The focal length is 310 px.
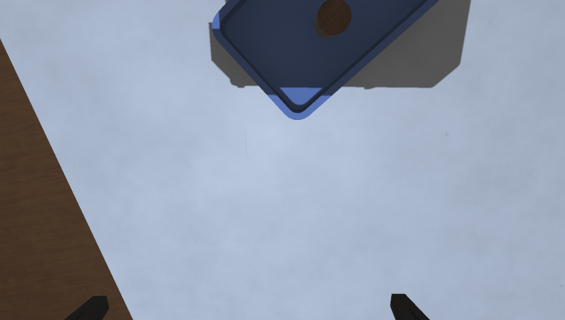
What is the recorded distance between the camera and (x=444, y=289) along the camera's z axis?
1.097 ft

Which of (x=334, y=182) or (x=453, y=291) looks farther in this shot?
(x=453, y=291)

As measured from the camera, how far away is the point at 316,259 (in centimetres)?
32.9

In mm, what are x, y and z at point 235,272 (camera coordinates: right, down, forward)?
(-51, 122, 338)

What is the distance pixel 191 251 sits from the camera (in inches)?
13.07

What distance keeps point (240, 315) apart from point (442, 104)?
30.6 cm

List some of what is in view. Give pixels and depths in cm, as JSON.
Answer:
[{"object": "tray", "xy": [303, 55], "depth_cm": 26.2}, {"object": "cylinder", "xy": [332, 19], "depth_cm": 21.0}]

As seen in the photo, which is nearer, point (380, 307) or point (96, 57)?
point (96, 57)

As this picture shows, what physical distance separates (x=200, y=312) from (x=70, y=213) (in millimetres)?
1309

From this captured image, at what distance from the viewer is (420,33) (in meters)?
0.26

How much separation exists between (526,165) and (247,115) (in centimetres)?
26.0

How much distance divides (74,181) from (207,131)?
0.486 feet

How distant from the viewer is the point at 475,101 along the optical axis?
271 mm

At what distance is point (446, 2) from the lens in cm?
24.8

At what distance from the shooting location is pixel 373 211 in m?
0.31

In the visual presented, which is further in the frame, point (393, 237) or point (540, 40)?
point (393, 237)

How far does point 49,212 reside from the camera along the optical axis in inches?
53.87

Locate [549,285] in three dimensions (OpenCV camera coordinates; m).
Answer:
(0.280, 0.132, 0.328)
